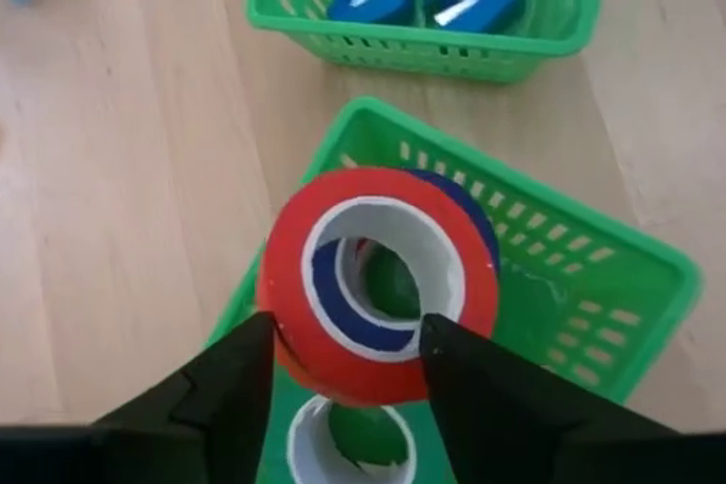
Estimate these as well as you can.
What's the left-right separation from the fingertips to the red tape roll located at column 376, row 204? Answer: Close to 0.5 centimetres to the right.
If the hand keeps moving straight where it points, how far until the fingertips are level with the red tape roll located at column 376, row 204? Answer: 1.2 centimetres along the approach axis.
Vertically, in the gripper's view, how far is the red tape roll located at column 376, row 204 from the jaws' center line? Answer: Jog 2.9 centimetres up.
